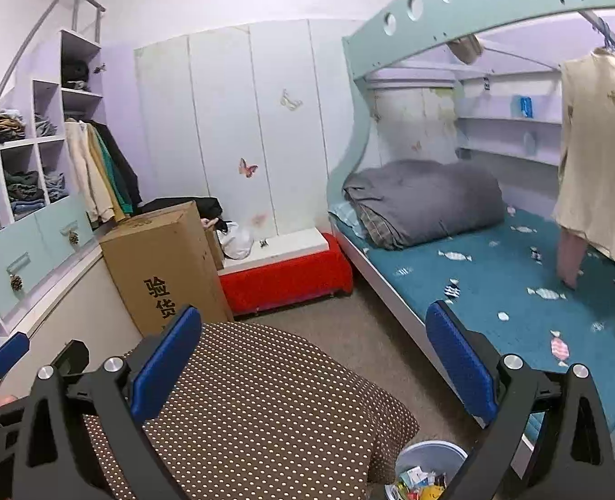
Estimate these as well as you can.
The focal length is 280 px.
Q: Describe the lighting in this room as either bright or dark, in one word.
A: Bright
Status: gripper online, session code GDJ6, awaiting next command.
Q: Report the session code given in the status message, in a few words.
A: Session code GDJ6
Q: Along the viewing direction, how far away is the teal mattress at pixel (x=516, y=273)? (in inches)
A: 37.6
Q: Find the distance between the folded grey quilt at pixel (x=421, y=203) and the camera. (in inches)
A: 52.5
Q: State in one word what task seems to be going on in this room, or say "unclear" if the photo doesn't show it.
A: Unclear
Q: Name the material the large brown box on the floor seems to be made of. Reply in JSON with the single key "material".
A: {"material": "cardboard"}
